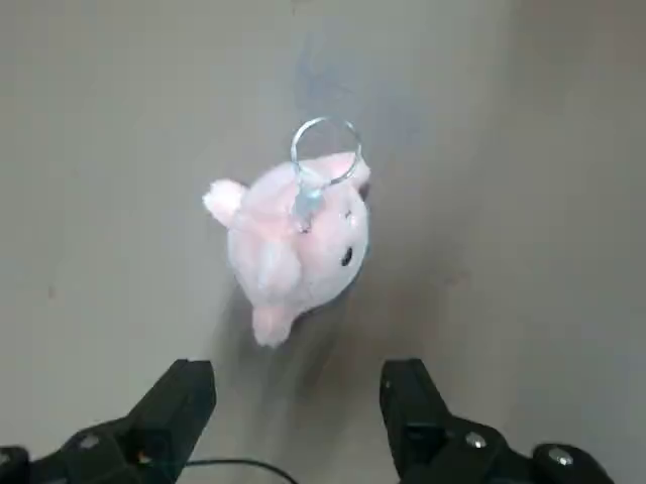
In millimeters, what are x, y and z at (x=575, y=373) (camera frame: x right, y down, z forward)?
(166, 85, 257)

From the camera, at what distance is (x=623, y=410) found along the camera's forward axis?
0.26 metres

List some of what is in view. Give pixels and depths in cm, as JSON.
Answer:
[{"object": "pink doll", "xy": [293, 237], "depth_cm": 17.0}]

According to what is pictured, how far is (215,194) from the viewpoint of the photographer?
0.750ft

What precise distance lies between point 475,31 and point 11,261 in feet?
1.10

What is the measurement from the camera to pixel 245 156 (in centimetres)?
25.1

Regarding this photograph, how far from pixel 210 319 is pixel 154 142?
0.12 meters

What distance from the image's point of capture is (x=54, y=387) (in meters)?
0.25

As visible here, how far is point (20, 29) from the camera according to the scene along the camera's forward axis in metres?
0.25

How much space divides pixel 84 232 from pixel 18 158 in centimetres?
6.3

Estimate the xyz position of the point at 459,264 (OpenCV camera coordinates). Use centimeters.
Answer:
(8.7, 1.2, 25.4)

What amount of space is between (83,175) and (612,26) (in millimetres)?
358

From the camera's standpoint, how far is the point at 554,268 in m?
0.26

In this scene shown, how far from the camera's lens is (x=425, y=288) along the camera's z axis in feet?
0.83

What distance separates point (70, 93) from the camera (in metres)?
0.25
